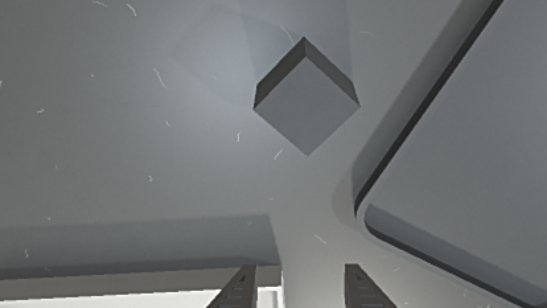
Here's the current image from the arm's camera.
Input: If you stretched a string from the spot at (x=271, y=184) straight to the spot at (x=161, y=213), how long would it be, in cm?
Output: roughly 8.7cm
Input: Say which is more distant from the camera: the cube located at (x=305, y=97) or the spot at (x=161, y=213).
Output: the spot at (x=161, y=213)
Input: I'm checking: the spot at (x=271, y=184) further than 26cm from the camera?
Output: yes
Input: Checking: how far is the spot at (x=413, y=292) from my camera right now, in cm?
Output: roughly 45.6cm
Input: camera to the spot at (x=344, y=160) distance pls
Measure in cm.
Output: roughly 40.4cm
Input: Give me the depth of the spot at (x=47, y=200). Measure in cm.
Output: roughly 42.5cm
